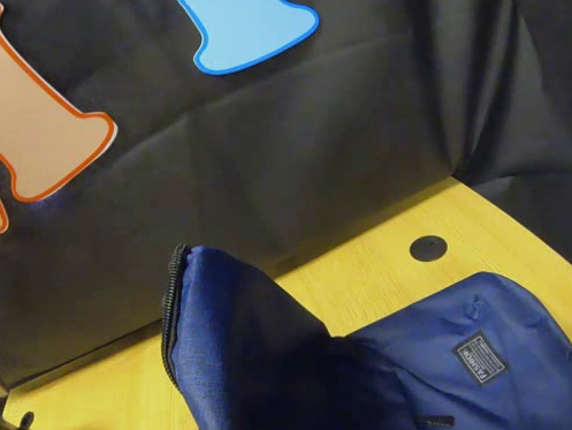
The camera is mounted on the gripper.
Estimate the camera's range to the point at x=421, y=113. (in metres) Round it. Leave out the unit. 0.50
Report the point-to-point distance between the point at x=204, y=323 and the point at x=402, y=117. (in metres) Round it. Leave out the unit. 0.46
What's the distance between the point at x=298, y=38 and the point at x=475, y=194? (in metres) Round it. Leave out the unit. 0.39
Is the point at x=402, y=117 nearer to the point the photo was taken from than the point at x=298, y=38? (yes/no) No
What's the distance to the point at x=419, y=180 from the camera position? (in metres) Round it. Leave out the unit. 0.56
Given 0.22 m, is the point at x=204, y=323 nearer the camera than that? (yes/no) Yes
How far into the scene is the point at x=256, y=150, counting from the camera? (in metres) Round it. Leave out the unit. 0.46
